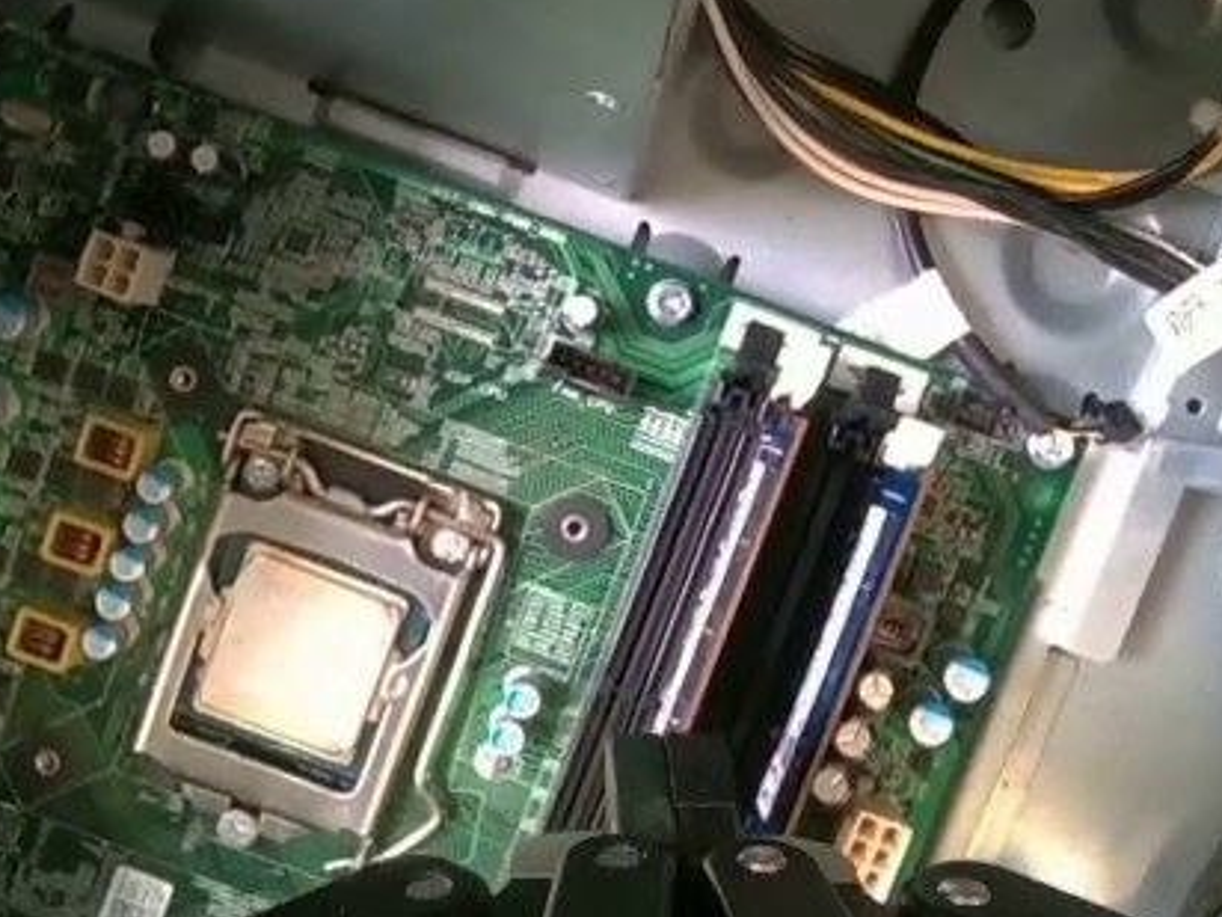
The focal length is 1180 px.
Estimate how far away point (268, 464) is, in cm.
20.9
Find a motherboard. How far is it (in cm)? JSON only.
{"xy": [250, 497], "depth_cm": 20.8}
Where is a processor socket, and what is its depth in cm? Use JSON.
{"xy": [348, 571], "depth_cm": 20.7}
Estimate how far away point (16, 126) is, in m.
0.207
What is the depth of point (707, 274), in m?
0.217
